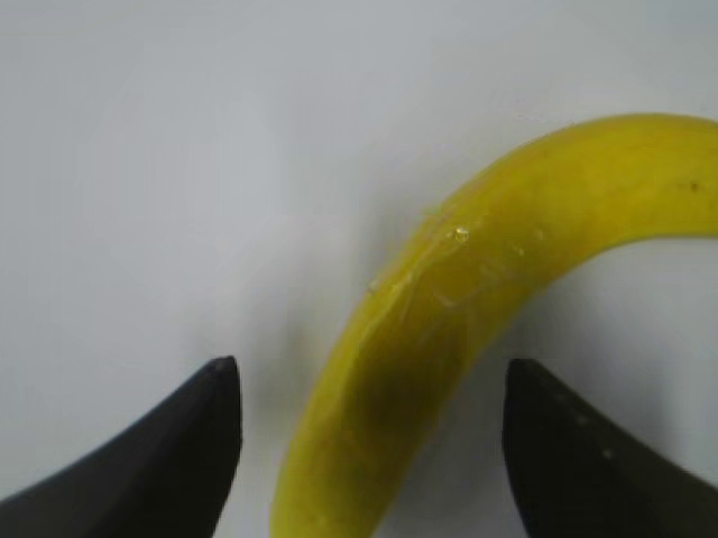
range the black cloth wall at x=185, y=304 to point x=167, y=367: no black cloth wall visible
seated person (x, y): no seated person in this image
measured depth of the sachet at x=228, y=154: no sachet in view
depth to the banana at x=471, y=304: 5.5 inches
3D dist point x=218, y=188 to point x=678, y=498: 5.9 inches
